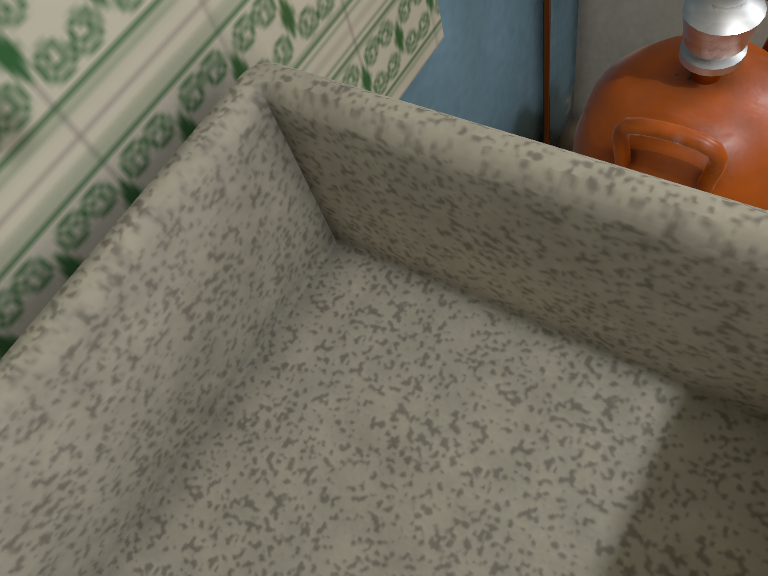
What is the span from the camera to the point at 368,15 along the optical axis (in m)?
0.671

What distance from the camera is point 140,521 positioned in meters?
0.562

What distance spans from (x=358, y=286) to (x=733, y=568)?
0.375 metres

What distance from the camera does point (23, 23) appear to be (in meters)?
0.386

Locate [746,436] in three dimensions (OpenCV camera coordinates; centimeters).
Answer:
(27.3, 11.2, 49.5)

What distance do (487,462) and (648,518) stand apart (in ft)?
0.404

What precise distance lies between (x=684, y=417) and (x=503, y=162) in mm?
258

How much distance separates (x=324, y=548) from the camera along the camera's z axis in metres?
0.520

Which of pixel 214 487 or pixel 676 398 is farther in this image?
pixel 214 487

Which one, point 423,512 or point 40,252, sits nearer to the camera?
point 40,252

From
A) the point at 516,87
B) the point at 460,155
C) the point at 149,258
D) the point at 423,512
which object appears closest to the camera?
the point at 460,155

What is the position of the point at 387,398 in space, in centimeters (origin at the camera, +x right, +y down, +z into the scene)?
(0.3, 9.6, 57.0)

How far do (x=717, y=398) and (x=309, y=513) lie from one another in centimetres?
33.5

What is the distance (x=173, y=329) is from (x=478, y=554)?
0.290 m

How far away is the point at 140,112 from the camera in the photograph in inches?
18.88

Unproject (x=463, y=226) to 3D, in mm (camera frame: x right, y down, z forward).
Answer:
(60, -47, 499)

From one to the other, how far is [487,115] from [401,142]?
25.99 inches

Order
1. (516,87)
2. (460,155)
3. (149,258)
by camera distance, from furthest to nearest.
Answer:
(516,87) → (149,258) → (460,155)

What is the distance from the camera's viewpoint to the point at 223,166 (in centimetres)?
48.8

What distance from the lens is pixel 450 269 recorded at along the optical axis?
57.7cm

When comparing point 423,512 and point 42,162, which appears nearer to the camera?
point 42,162

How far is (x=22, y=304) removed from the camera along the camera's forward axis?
1.498ft

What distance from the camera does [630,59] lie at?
871 millimetres
